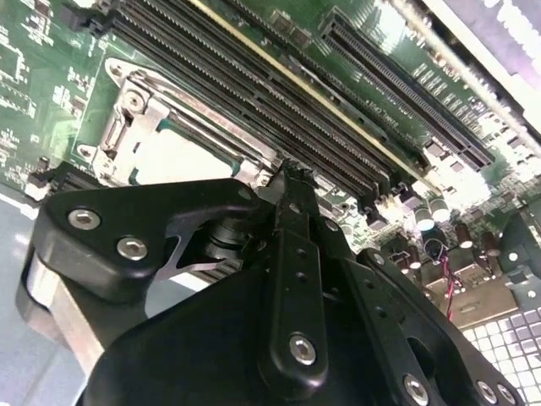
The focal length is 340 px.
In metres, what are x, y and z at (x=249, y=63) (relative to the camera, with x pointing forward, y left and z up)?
(0.130, 0.007, 0.054)

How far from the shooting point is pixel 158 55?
133 mm

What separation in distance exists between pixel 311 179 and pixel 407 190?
4.3 cm

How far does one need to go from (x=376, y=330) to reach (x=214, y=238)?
5.7 cm

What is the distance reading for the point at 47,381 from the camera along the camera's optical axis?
166 millimetres

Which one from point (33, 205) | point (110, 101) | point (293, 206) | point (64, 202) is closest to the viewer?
point (64, 202)

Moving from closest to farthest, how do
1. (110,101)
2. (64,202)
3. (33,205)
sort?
(64,202) < (110,101) < (33,205)

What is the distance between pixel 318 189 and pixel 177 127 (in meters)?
0.07

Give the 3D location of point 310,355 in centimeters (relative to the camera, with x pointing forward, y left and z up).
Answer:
(6.2, -0.8, -2.9)

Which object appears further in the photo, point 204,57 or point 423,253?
point 423,253

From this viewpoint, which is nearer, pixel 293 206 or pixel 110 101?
pixel 293 206

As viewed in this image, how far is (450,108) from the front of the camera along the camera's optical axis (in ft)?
0.44

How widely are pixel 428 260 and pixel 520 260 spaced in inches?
1.79

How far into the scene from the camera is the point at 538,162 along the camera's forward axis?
0.478 ft

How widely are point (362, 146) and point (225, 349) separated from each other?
0.11m

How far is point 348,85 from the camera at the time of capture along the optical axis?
0.437ft

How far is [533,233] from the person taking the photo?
154mm

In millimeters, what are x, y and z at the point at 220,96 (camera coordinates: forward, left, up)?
(141, 20, 44)

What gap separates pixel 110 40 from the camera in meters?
0.13

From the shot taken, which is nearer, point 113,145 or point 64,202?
point 64,202

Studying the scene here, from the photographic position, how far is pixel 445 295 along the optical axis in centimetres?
19.3

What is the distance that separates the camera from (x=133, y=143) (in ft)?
0.52

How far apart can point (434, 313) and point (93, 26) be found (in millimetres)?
147
